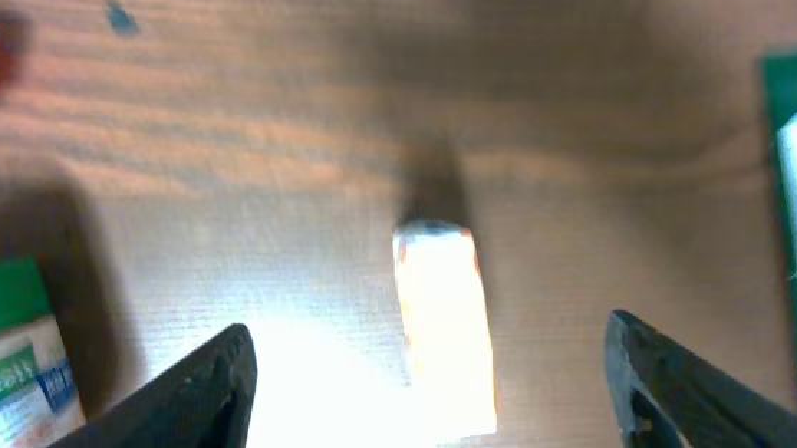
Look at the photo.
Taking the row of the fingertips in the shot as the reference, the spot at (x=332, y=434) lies below it.
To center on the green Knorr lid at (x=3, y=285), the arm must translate left.
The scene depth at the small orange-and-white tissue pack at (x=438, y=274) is 166 mm.
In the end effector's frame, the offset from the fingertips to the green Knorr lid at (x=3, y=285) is 149 mm left, 29 mm down and 63 mm forward.
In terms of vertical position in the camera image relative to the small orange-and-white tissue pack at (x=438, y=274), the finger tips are further down.
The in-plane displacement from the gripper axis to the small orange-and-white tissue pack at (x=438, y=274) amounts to 7 mm right and 26 mm down.
